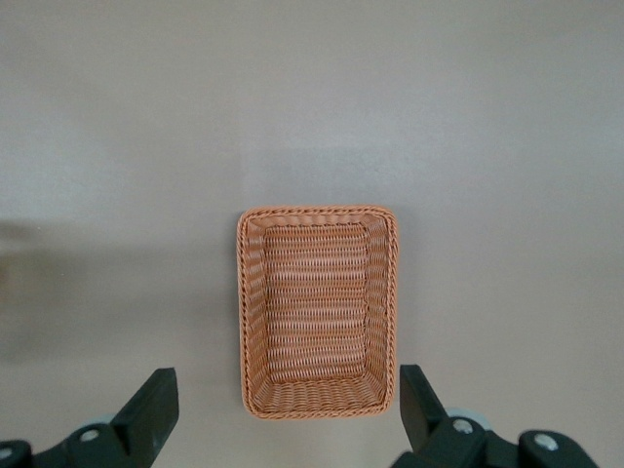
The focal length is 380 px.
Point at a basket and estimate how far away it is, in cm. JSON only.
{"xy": [317, 265], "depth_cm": 63.0}
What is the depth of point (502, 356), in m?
0.662
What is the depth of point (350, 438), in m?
0.668
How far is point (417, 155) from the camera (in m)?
0.616
